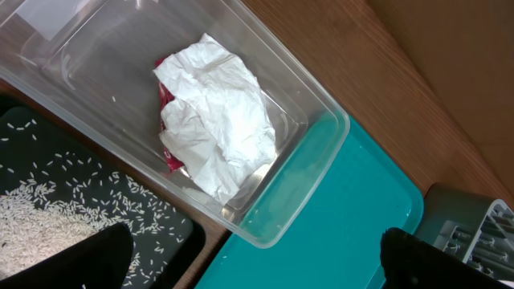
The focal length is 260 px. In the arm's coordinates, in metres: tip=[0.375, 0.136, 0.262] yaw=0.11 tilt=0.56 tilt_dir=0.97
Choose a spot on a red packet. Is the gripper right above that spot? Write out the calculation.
Red packet: pixel (166, 152)
Spot straight below the gripper: (185, 167)
Offset right in the image ≈ -0.019 m
Offset up in the image ≈ 0.017 m
Image right, in the arm's axes = (cos(yaw), sin(yaw)) = (cos(0.11), sin(0.11)) = (0.994, 0.110)
Image up, in the arm's axes = (-sin(yaw), cos(yaw)) = (-0.110, 0.994)
Move = offset right × image right + offset up × image up = -0.019 × (0.994, 0.110) + 0.017 × (-0.110, 0.994) = (-0.021, 0.015) m
Target = tip + move = (0.375, 0.136) + (-0.021, 0.015) = (0.354, 0.151) m
Distance to move = √((-0.021)² + 0.015²) = 0.026 m
Lined up (within 0.02 m)? 0.026 ≥ 0.02, so no
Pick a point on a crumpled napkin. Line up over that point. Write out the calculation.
Crumpled napkin: pixel (217, 116)
Spot straight below the gripper: (185, 167)
Offset right in the image ≈ 0.036 m
Offset up in the image ≈ 0.058 m
Image right, in the arm's axes = (cos(yaw), sin(yaw)) = (cos(0.11), sin(0.11)) = (0.994, 0.110)
Image up, in the arm's axes = (-sin(yaw), cos(yaw)) = (-0.110, 0.994)
Move = offset right × image right + offset up × image up = 0.036 × (0.994, 0.110) + 0.058 × (-0.110, 0.994) = (0.029, 0.062) m
Target = tip + move = (0.375, 0.136) + (0.029, 0.062) = (0.404, 0.198) m
Distance to move = √(0.029² + 0.062²) = 0.068 m
Lined up already (within 0.02 m)? 0.068 ≥ 0.02, so no
